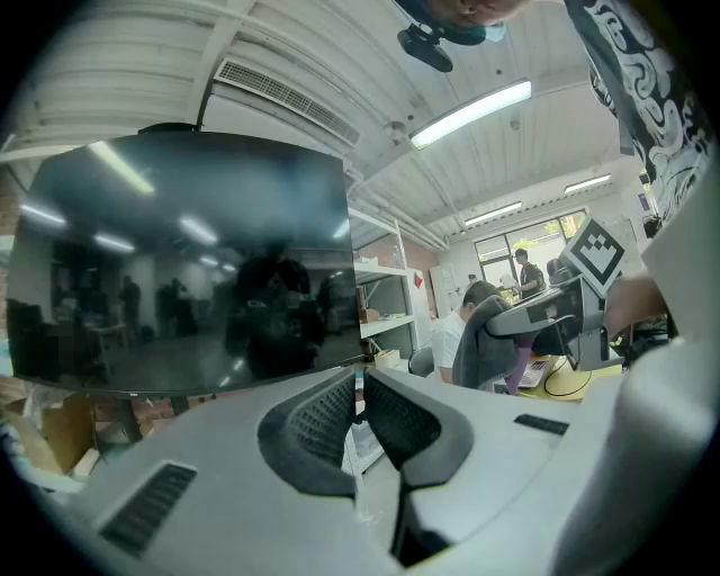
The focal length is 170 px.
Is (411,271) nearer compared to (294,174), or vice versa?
(294,174)

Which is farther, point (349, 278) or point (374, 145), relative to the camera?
point (374, 145)

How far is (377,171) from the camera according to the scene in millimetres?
2039

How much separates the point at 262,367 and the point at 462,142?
3.006 meters

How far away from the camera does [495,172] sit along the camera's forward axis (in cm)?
218.2

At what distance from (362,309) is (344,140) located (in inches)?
64.23

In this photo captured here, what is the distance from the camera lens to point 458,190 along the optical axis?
2737 millimetres

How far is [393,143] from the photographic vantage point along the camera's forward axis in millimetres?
1790

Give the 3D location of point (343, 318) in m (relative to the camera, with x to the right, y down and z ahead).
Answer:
(-0.046, 0.110, 0.526)

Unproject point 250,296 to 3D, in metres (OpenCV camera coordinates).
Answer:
(-0.272, 0.031, 0.387)

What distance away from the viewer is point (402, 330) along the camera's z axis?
1.681 meters

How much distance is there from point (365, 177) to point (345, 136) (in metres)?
0.881

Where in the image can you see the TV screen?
(181, 271)

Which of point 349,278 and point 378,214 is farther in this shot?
point 378,214

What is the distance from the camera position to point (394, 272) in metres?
1.510

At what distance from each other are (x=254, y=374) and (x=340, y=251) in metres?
0.436

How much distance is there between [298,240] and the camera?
1.556 feet

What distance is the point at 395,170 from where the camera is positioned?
2.178 meters
